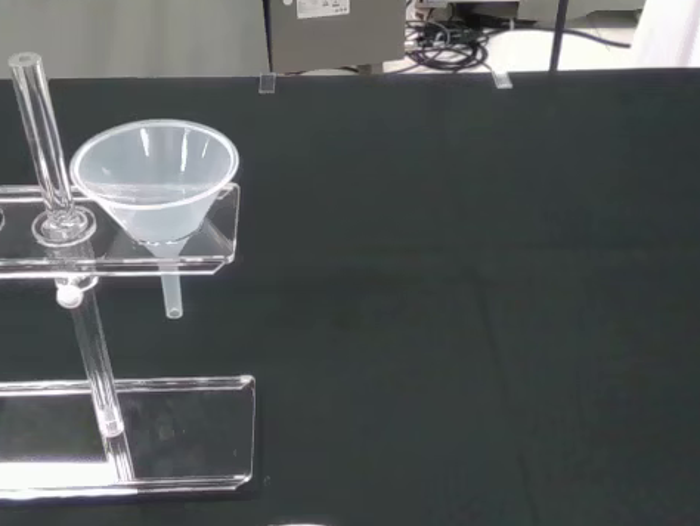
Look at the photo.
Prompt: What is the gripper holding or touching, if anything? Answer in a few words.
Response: Nothing that can be seen

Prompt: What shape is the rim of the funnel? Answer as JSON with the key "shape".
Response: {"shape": "round"}

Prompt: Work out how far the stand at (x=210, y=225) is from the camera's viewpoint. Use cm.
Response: 51.5

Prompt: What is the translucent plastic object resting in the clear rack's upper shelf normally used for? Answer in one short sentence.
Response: It is used to pour liquids or powders into narrow openings.

